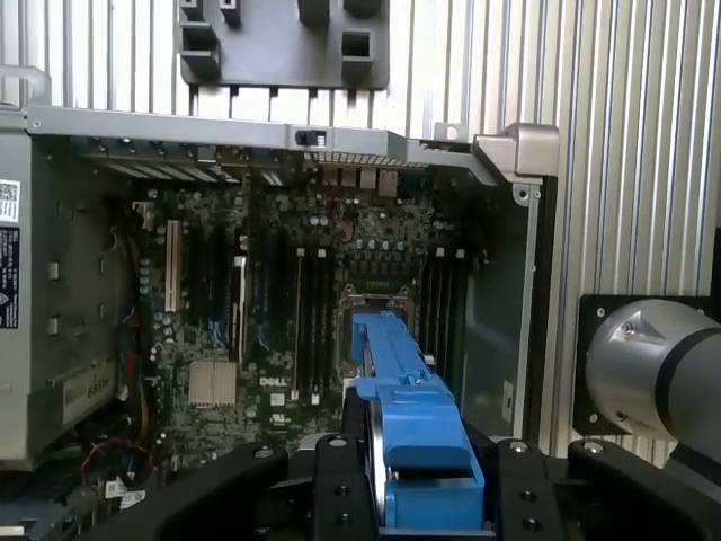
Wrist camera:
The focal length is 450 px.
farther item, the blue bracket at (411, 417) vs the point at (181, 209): the point at (181, 209)
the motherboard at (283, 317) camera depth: 43.8 cm
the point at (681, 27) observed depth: 49.2 cm
